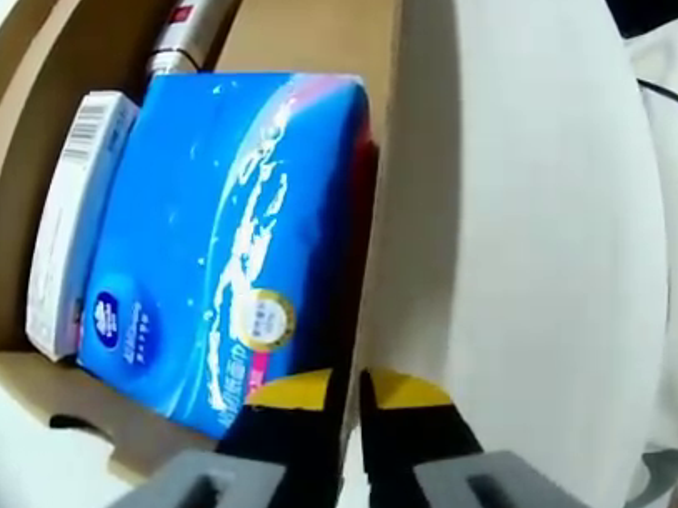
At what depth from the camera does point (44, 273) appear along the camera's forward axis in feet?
0.362

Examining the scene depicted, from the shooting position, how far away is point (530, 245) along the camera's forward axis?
149 mm

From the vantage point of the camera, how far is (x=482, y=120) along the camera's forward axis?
0.524 ft

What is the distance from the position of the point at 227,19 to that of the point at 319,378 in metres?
0.220

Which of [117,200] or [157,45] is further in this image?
[157,45]

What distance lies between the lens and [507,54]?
0.162 metres

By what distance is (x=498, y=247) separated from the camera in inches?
5.97

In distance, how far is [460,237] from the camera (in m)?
0.155

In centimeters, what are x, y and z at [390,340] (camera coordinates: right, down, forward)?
(2.3, 3.9, 15.3)

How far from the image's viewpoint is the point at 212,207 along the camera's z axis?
108mm

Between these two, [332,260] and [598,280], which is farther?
[598,280]

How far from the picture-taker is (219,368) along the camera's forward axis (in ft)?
0.332

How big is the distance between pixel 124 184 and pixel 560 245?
195mm

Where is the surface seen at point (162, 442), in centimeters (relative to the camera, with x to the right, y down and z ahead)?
(-5.4, 6.0, 8.8)

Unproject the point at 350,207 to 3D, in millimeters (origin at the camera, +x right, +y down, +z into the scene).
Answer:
(4, -16, 120)

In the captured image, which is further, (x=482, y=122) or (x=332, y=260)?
(x=482, y=122)

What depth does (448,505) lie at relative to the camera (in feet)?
0.164

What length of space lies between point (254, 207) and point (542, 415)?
0.159 metres

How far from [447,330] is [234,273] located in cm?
9.7

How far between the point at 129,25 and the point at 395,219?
0.178 metres

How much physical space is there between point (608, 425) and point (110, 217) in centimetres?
25.6
